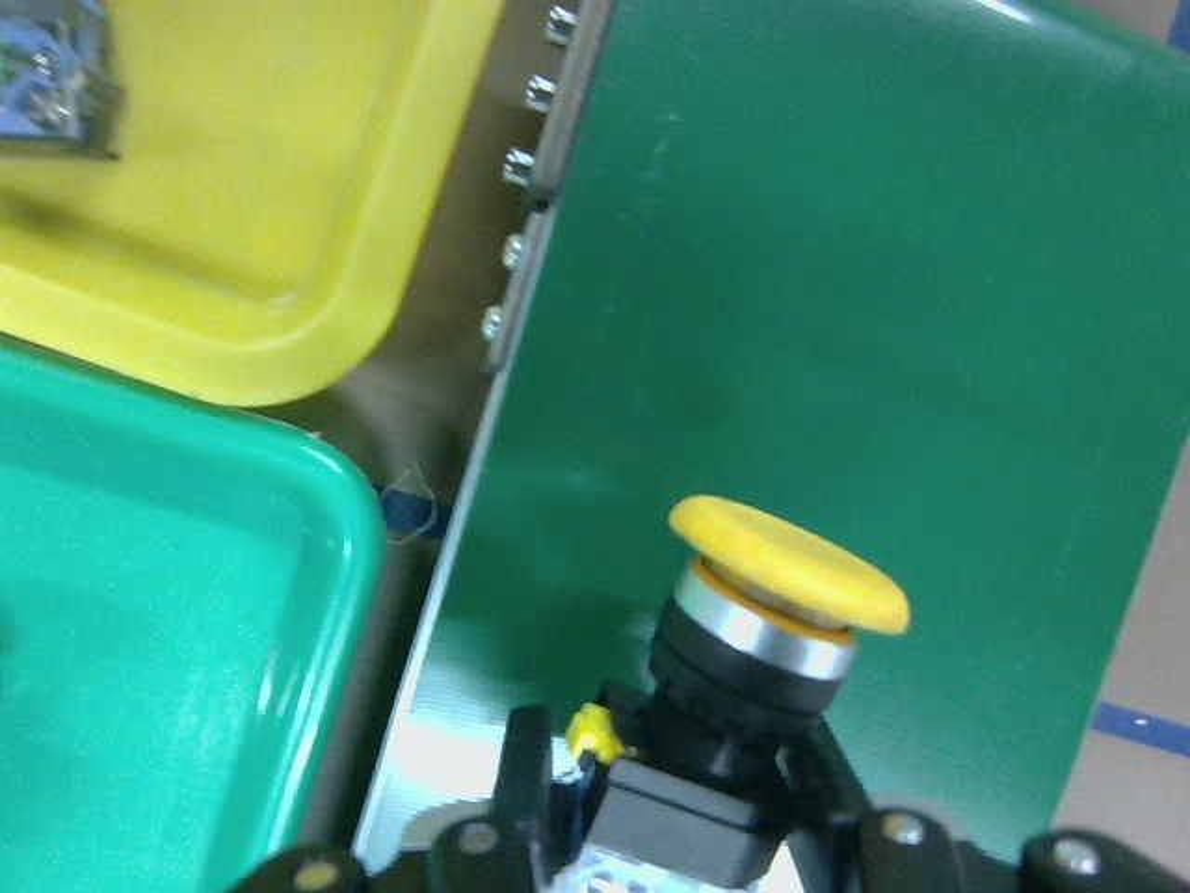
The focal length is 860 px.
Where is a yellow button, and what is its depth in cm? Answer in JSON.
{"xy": [763, 549], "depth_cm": 13.1}
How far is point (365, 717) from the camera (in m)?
0.24
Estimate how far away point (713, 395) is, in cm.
17.4
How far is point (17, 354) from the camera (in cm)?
19.1
